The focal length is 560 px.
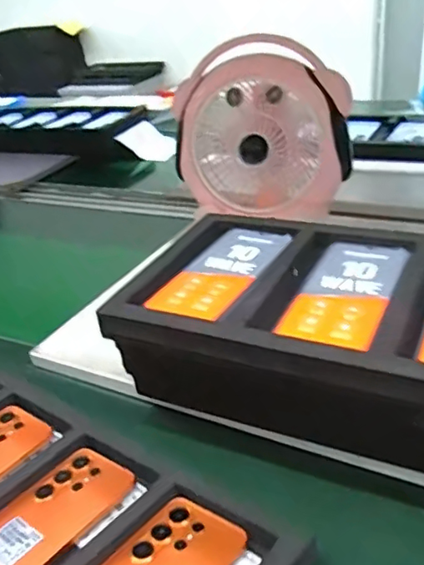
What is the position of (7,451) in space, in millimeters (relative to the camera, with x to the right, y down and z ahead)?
(-195, 162, 529)

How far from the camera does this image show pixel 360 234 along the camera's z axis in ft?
1.863

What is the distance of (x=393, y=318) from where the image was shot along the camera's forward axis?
0.441 m

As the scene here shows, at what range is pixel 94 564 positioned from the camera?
1.308 feet

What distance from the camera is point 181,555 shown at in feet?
1.318

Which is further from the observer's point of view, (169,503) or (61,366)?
(61,366)

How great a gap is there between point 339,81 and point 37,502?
622 millimetres

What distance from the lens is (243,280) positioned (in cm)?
52.1

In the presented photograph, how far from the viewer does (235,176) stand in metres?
0.899

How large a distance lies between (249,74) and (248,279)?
36.9 centimetres

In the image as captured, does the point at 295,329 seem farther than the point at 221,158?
No

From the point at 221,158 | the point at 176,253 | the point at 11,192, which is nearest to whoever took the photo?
the point at 176,253

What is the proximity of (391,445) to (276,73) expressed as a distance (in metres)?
0.518

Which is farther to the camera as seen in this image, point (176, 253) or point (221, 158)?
point (221, 158)

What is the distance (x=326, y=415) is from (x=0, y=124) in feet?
4.366

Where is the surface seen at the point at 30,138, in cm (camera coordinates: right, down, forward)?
(-46.3, -36.5, 143.5)

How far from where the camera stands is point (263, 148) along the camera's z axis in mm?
806

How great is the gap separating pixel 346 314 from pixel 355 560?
18.6 centimetres

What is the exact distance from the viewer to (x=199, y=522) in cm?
42.6

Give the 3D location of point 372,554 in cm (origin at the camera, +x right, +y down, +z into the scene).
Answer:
(12.0, 20.3, 40.9)

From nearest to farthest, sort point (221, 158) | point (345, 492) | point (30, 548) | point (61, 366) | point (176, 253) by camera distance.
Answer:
1. point (30, 548)
2. point (345, 492)
3. point (176, 253)
4. point (61, 366)
5. point (221, 158)

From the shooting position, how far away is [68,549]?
417 mm

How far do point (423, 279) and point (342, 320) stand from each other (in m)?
0.090
